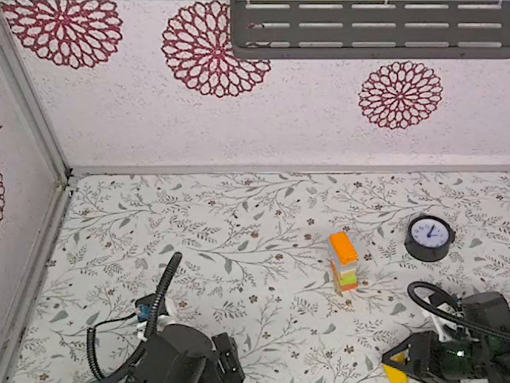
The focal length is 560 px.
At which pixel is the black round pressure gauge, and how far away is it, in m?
(430, 237), 1.093 m
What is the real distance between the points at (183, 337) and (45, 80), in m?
0.742
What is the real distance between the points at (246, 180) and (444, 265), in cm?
45.4
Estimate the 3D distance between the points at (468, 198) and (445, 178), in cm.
7.2
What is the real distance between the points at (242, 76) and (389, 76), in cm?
29.1
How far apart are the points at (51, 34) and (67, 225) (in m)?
0.372
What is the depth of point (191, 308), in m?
1.022
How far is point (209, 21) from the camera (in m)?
1.015
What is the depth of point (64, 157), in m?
1.247
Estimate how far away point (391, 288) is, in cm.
104.8
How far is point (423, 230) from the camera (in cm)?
110.0
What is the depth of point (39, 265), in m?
1.122
